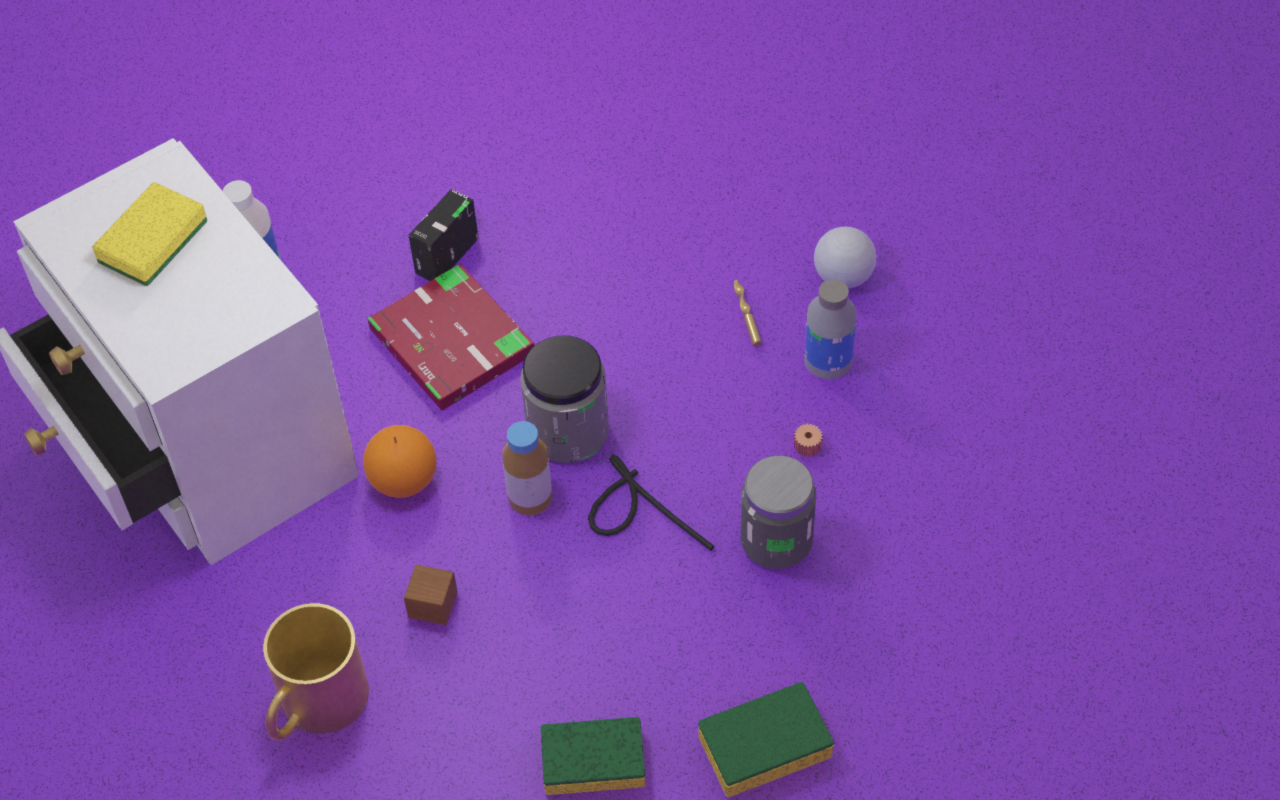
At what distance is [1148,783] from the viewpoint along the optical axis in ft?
6.349

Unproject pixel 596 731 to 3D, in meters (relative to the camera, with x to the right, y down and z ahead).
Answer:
(-0.040, 0.307, 1.952)

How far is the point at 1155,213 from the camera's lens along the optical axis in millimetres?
2334

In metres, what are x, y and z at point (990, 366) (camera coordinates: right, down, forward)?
(0.369, -0.035, 2.217)

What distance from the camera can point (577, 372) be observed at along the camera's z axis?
6.835ft

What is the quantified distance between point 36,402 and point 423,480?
38.3 centimetres

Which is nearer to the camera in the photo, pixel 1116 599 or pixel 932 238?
pixel 1116 599

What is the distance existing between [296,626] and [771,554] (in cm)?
46.1

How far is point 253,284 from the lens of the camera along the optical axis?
1.955 m

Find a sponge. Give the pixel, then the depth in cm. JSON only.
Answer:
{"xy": [765, 739], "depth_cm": 193.8}

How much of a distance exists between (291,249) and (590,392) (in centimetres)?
45.3

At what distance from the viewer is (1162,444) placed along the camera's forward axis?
2154 millimetres

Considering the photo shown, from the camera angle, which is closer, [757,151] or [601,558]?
[601,558]

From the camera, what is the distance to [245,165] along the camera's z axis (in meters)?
2.412

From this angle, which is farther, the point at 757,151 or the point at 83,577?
the point at 757,151

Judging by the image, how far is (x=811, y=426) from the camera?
2156 millimetres

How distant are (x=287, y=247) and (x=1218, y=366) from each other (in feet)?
3.331

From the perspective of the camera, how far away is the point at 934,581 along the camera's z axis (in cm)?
206.6
